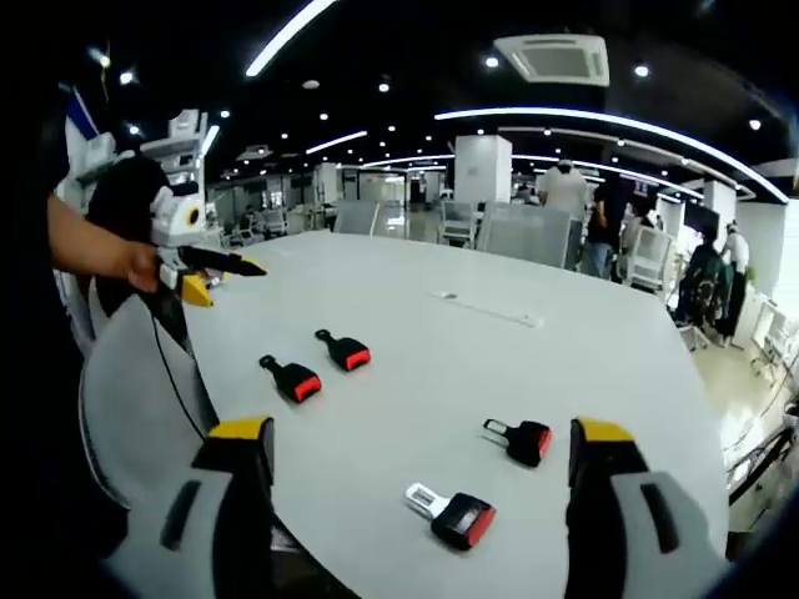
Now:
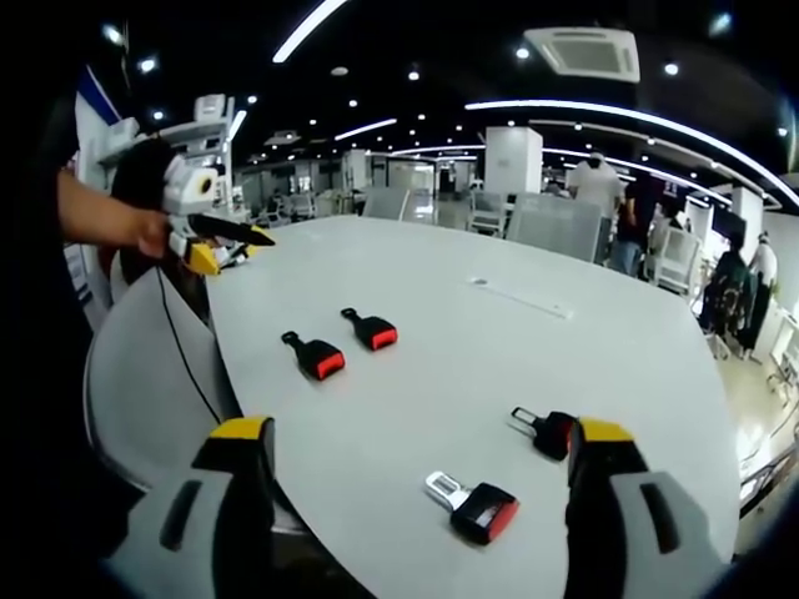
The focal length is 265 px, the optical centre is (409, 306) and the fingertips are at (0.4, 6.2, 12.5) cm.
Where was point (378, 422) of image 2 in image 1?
[356, 440]
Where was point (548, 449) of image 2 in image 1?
[522, 457]
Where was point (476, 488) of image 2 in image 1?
[453, 498]
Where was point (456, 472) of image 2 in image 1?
[433, 483]
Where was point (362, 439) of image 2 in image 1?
[341, 458]
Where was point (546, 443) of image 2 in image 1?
[519, 452]
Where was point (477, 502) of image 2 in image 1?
[455, 511]
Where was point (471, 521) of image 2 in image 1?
[450, 529]
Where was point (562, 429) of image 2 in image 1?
[534, 438]
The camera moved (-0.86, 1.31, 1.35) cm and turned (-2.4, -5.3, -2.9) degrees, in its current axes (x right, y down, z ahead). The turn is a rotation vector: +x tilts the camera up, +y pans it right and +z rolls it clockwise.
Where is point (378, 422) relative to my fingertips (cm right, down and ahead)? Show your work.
Match in image 1: (356, 440)
Lens distortion: too large to triangulate
Depth ≈ 28.1 cm
Right of the camera ≈ -3.5 cm
Down from the camera ≈ 13.3 cm
Offset = (right, down, depth) - fingertips = (-3.5, 13.3, 28.1) - (0.4, 6.2, 12.5) = (-3.9, 7.1, 15.6) cm
Between the fingers? no
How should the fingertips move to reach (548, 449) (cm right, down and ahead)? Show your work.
Match in image 1: (522, 457)
Lens distortion: too large to triangulate
Depth ≈ 22.3 cm
Right of the camera ≈ 14.8 cm
Down from the camera ≈ 15.3 cm
Offset = (right, down, depth) - fingertips = (14.8, 15.3, 22.3) - (0.4, 6.2, 12.5) = (14.4, 9.1, 9.8) cm
Between the fingers? no
